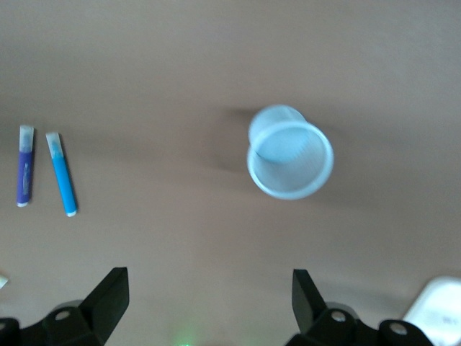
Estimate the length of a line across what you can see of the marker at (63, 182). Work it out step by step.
True size ≈ 13.3 cm
Opposite edges: (51, 132), (72, 215)
Size in the image = √((72 − 51)² + (215 − 132)²) = 86 px
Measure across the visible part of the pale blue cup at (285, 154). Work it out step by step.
True size ≈ 8.8 cm
Opposite edges: (258, 186), (311, 124)
Size in the image = √((311 − 258)² + (186 − 124)²) = 82 px
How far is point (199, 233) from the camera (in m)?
0.464
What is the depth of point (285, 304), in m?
0.536
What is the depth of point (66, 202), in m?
0.426
